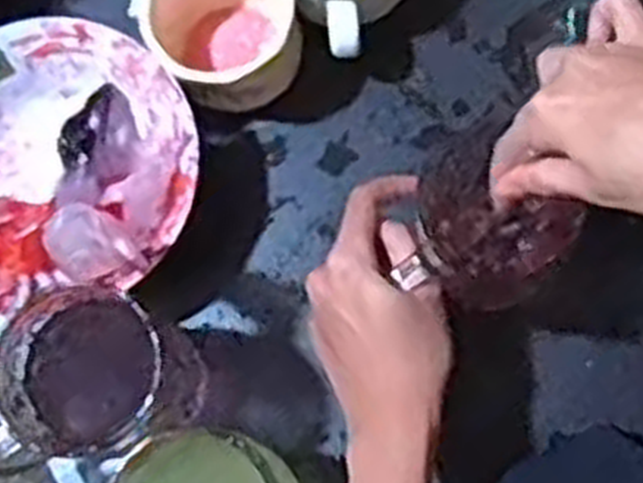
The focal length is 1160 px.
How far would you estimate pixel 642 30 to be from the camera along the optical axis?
1.508ft

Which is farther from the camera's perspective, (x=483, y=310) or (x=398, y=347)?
(x=483, y=310)

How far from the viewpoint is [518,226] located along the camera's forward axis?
0.573m

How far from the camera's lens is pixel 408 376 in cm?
52.4

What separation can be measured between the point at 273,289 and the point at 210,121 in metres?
0.101

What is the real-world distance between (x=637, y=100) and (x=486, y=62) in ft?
0.786

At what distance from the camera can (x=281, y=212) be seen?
2.123 feet

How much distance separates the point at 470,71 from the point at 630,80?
0.228m

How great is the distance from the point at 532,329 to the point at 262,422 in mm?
151

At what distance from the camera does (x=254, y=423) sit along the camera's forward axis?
0.621m

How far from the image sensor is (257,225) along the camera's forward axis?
0.646m

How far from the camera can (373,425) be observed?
52.0 cm

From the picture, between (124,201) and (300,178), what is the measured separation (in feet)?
0.339

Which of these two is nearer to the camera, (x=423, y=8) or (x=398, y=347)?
(x=398, y=347)

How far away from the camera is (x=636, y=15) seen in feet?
1.511

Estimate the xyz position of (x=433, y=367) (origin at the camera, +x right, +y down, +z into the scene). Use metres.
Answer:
(0.051, 0.057, 0.527)

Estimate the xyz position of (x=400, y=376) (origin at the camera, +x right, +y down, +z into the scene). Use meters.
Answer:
(0.036, 0.060, 0.524)

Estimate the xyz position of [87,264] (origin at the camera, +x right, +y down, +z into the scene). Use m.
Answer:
(-0.101, 0.010, 0.516)

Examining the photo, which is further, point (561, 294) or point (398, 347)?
point (561, 294)

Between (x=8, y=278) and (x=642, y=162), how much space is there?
0.345 m

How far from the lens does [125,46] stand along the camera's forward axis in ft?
2.035
